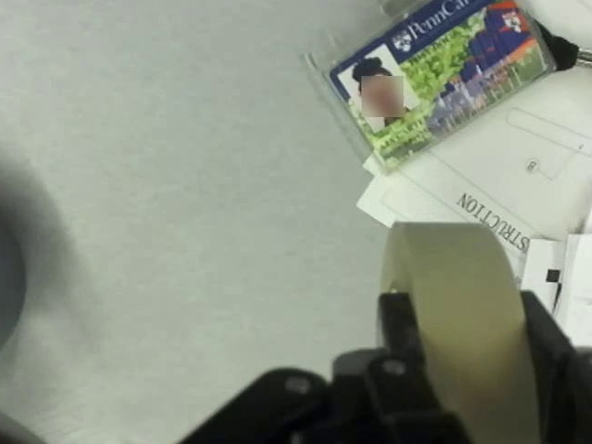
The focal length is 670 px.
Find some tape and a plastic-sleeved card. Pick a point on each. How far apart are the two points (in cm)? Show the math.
Tape: pixel (447, 266), depth ≈ 17.1 cm
Plastic-sleeved card: pixel (459, 56), depth ≈ 30.1 cm
Gap across the image ≈ 9.5 cm
Depth gap = 30.1 - 17.1 = 13.0 cm
Distance = √(gap across the image² + depth gap²) = √(9.5² + 13.0²) = 16.1 cm
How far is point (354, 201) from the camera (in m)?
0.324
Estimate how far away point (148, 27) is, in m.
0.292
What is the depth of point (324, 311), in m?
0.337
